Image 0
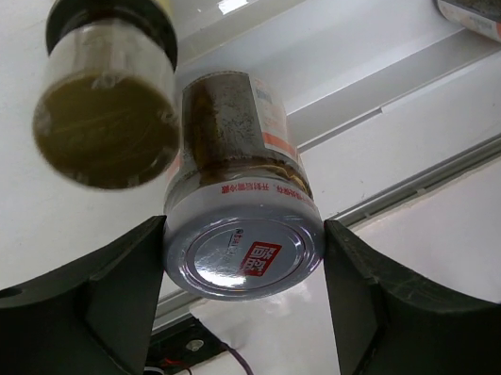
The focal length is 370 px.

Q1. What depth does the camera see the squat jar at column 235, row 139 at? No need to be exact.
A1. 14 centimetres.

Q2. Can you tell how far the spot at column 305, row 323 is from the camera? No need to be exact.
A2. 48 centimetres.

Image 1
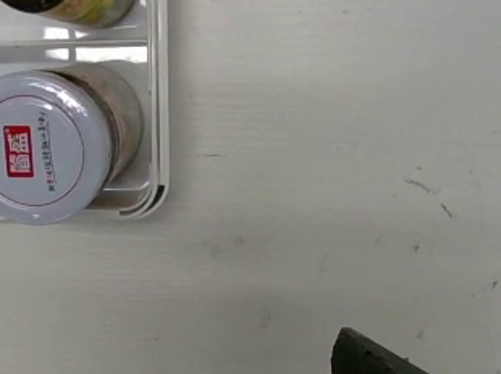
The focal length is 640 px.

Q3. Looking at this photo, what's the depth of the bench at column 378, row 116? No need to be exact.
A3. 35 centimetres.

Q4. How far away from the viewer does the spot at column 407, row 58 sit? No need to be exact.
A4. 35 centimetres.

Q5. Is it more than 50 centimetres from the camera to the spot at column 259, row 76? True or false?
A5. False.

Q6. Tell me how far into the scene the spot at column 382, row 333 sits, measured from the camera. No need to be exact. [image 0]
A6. 8 centimetres.

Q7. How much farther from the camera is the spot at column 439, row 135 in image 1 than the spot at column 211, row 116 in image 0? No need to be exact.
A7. 20 centimetres.

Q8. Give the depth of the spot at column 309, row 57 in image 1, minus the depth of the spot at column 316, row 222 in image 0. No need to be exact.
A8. 22 centimetres.

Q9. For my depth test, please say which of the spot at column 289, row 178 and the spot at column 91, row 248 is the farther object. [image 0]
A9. The spot at column 91, row 248.

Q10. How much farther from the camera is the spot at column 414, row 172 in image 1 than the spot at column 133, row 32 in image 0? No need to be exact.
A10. 28 centimetres.

